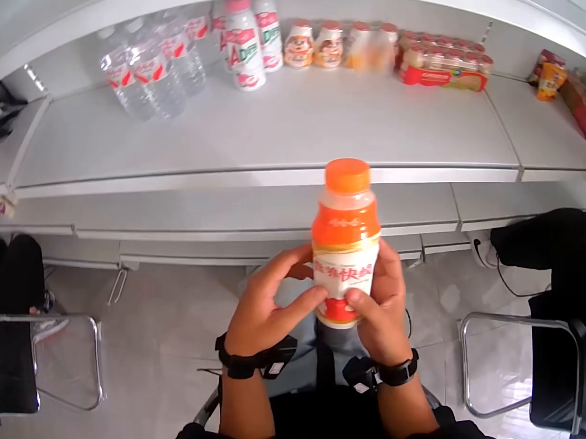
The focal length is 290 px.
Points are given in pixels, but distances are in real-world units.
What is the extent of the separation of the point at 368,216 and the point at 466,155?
0.463 m

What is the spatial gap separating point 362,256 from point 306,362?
1.000 ft

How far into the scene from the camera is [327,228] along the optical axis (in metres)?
0.267

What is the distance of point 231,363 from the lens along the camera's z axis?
0.300 m

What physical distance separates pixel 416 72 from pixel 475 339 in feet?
4.299

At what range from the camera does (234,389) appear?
0.333m

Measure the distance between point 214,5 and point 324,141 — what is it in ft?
1.150

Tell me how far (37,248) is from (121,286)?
1.533ft

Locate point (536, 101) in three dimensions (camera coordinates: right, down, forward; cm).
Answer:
(70.9, -32.8, 56.8)

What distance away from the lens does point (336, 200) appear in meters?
0.255

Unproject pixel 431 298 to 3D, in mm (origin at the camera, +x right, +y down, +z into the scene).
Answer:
(582, 345, 1105)

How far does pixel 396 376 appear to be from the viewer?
320mm

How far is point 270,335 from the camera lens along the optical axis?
304 millimetres

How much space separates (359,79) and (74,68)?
763 millimetres

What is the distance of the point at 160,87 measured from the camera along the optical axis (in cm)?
46.5

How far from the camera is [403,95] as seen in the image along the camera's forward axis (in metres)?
0.547

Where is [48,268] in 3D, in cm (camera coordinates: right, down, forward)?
(-102.0, 22.7, 88.1)

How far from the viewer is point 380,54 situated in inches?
20.27
